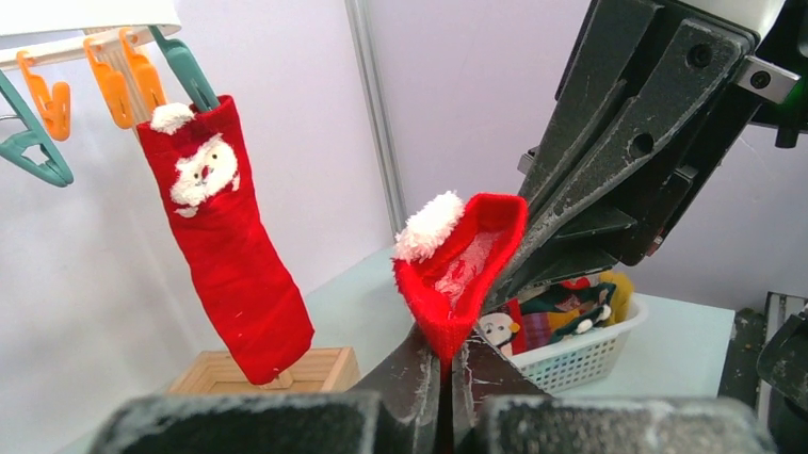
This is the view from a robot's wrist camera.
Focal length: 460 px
Prompt: Test item: indicate whether the teal clip at (180, 59) is located left or right of the gripper.
A. left
B. right
Response: A.

Prompt: What's the depth of the pinched red sock at (443, 281) in this frame?
A. 10.1 in
B. 5.3 in
C. 37.0 in
D. 19.3 in
Response: B.

